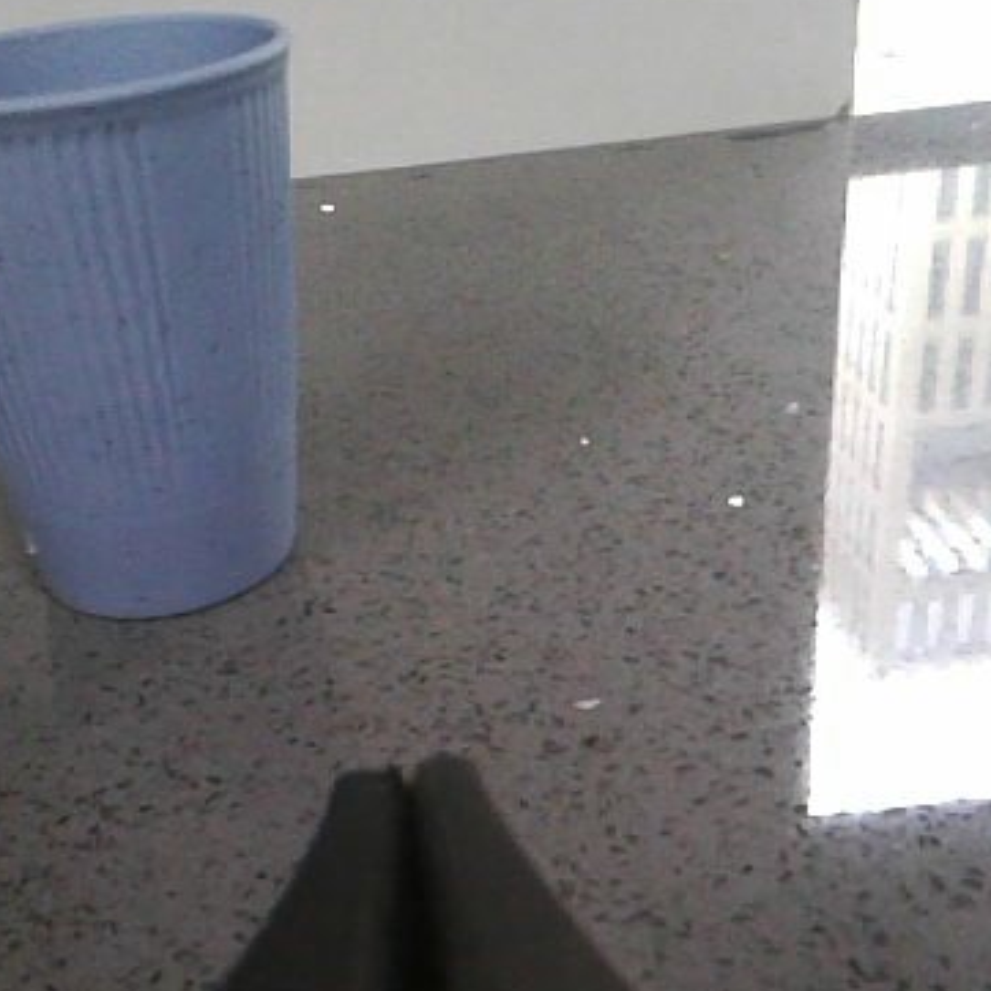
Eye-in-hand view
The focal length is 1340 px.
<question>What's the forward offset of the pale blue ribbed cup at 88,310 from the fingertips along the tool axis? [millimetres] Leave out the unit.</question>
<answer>131</answer>
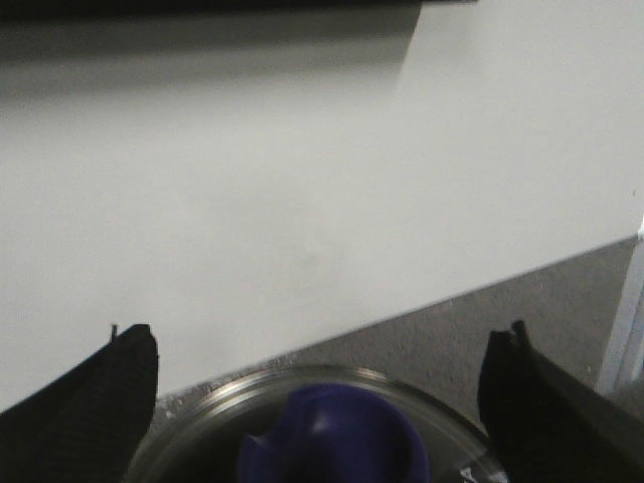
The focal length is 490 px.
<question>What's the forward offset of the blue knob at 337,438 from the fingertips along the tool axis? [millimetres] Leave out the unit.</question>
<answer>39</answer>
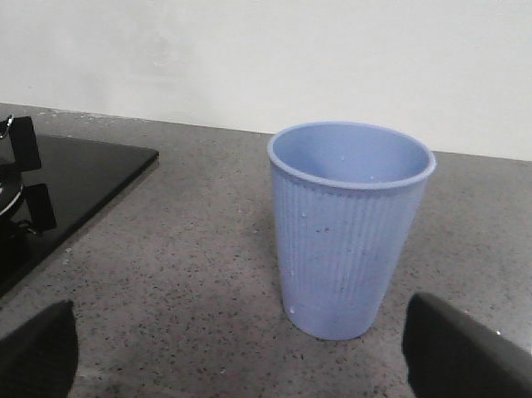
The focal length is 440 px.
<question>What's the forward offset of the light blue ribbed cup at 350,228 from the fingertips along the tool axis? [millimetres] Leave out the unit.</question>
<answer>84</answer>
